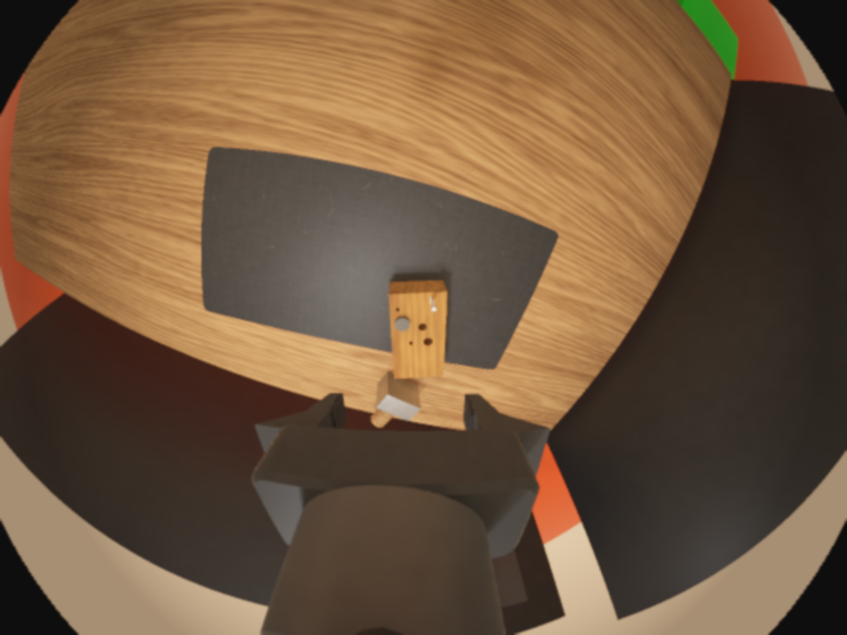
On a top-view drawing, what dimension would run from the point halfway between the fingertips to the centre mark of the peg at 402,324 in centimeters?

11.1 centimetres

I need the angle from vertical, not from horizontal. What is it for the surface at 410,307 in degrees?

90 deg

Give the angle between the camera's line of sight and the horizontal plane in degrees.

60 deg

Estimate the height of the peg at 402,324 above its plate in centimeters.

0.8 centimetres

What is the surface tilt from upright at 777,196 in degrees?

0 deg

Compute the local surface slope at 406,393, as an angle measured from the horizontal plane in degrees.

90 deg

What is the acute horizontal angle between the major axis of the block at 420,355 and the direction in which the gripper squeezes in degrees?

90 deg

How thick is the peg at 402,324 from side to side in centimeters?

2.3 centimetres

